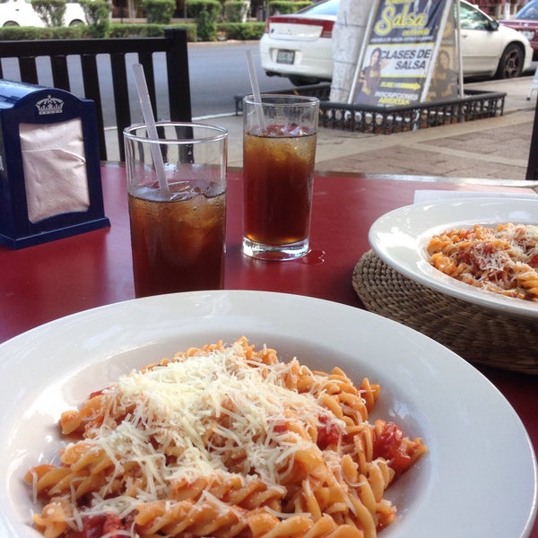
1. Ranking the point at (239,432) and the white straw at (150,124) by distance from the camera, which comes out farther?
The more distant is the white straw at (150,124).
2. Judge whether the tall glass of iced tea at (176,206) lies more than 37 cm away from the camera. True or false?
True
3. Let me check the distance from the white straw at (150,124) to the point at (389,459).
approx 29.9 cm
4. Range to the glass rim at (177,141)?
About 69.8 cm.
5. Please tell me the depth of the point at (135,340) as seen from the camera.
I'd say 67.9 cm.
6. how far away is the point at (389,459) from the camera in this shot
That's 59.5 cm.
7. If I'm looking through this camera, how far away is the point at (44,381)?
It's roughly 63.5 cm from the lens.
